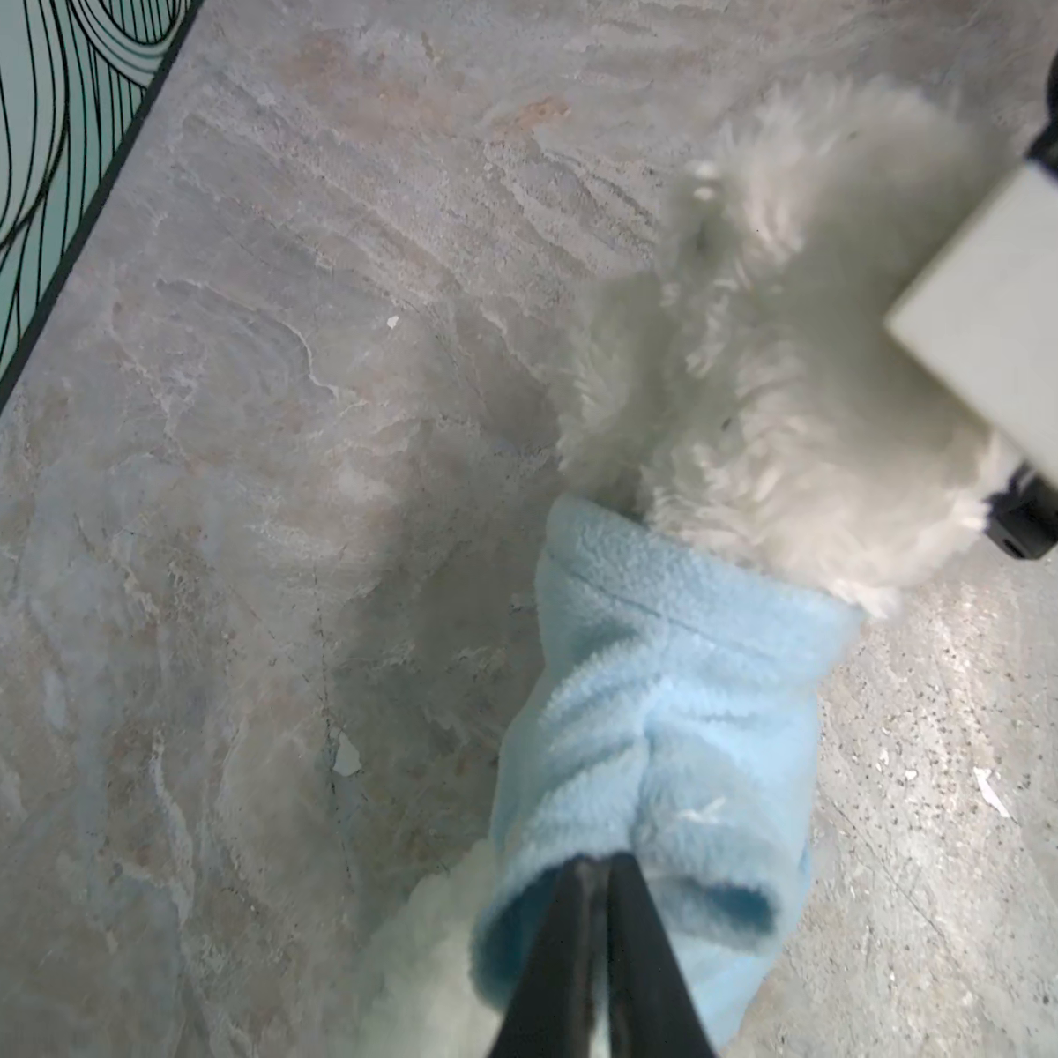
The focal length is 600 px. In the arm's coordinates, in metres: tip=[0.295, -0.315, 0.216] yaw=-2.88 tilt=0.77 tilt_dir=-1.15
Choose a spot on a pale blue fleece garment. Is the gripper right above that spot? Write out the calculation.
Pale blue fleece garment: pixel (661, 740)
Where the gripper would land: (650, 783)
Error right in the picture: about 0.012 m
Error up in the picture: about 0.021 m
Picture right, in the arm's axes = (cos(yaw), sin(yaw)) = (cos(-2.88), sin(-2.88)) = (-0.966, -0.259)
Picture up, in the arm's axes = (-sin(yaw), cos(yaw)) = (0.259, -0.966)
Move = error right * picture right + error up * picture up = 0.012 * (-0.966, -0.259) + 0.021 * (0.259, -0.966) = (-0.006, -0.023) m
Target = tip + move = (0.295, -0.315) + (-0.006, -0.023) = (0.289, -0.338) m
Distance to move = sqrt((-0.006)^2 + (-0.023)^2) = 0.024 m
Lined up (within 0.02 m)? 0.024 >= 0.02, so no
